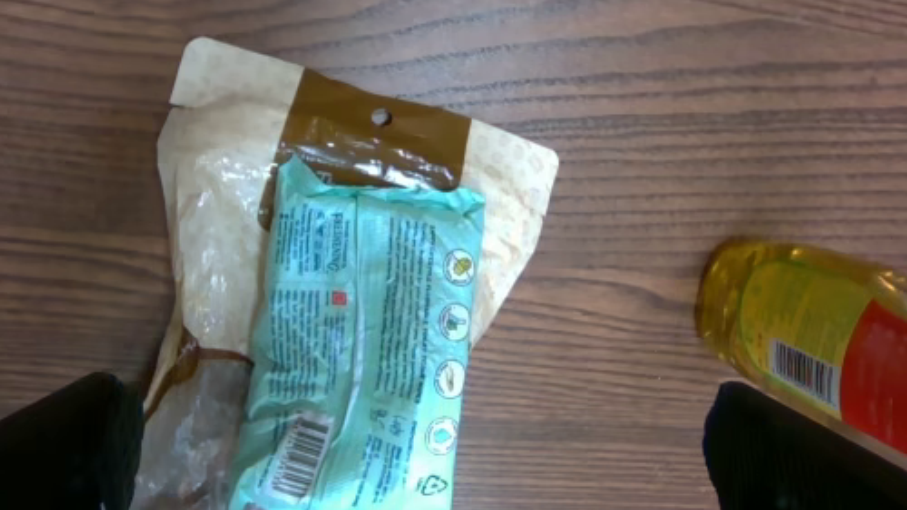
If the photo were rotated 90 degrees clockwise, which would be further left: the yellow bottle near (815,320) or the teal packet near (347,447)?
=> The teal packet.
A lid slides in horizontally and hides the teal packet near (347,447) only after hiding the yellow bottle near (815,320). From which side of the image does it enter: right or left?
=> Right.
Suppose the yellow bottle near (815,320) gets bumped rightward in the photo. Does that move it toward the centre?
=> No.
